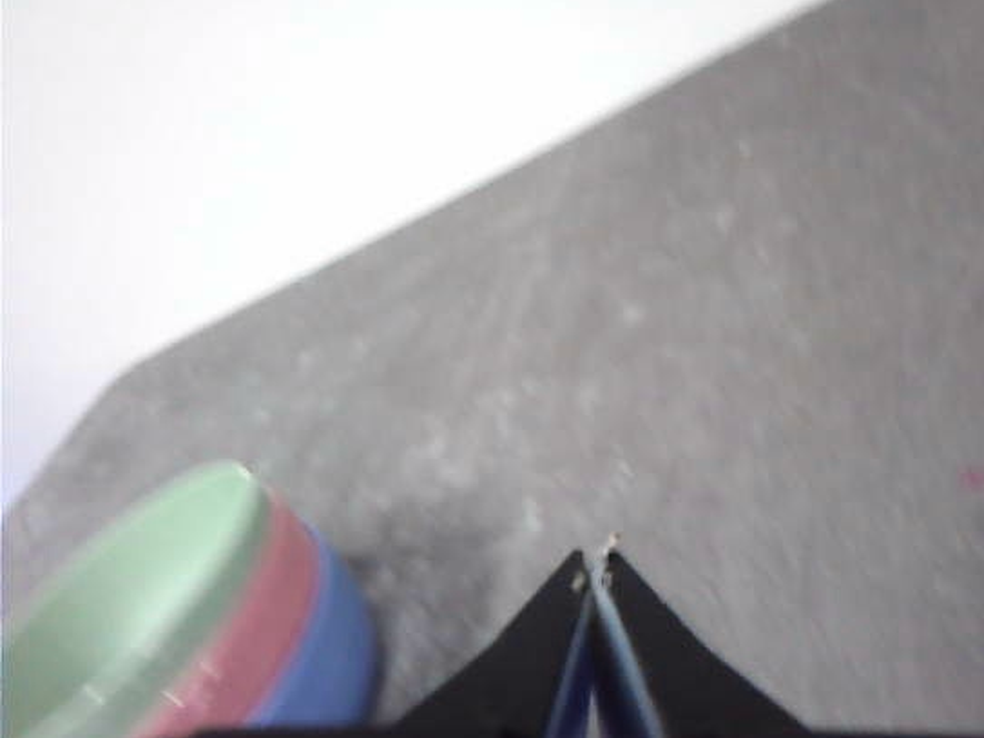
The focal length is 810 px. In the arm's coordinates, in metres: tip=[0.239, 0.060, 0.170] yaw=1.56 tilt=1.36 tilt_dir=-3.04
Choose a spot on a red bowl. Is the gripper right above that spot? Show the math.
Red bowl: pixel (229, 660)
Spot straight below the gripper: below the image
Error right in the image ≈ -0.181 m
Error up in the image ≈ 0.094 m
Image right, in the arm's axes = (cos(yaw), sin(yaw)) = (cos(1.56), sin(1.56)) = (0.011, 1.000)
Image up, in the arm's axes = (-sin(yaw), cos(yaw)) = (-1.000, 0.011)
Move = error right × image right + error up × image up = -0.181 × (0.011, 1.000) + 0.094 × (-1.000, 0.011) = (-0.096, -0.180) m
New position = tip + move = (0.239, 0.060) + (-0.096, -0.180) = (0.143, -0.120) m
Distance to move = √((-0.096)² + (-0.180)²) = 0.204 m
Lined up (within 0.02 m)? 0.204 ≥ 0.02, so no
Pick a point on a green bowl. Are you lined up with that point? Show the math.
Green bowl: pixel (127, 606)
Spot straight below the gripper: below the image
Error right in the image ≈ -0.297 m
Error up in the image ≈ 0.177 m
Image right, in the arm's axes = (cos(yaw), sin(yaw)) = (cos(1.56), sin(1.56)) = (0.011, 1.000)
Image up, in the arm's axes = (-sin(yaw), cos(yaw)) = (-1.000, 0.011)
Move = error right × image right + error up × image up = -0.297 × (0.011, 1.000) + 0.177 × (-1.000, 0.011) = (-0.180, -0.295) m
New position = tip + move = (0.239, 0.060) + (-0.180, -0.295) = (0.059, -0.235) m
Distance to move = √((-0.180)² + (-0.295)²) = 0.346 m
Lined up (within 0.02 m)? 0.346 ≥ 0.02, so no
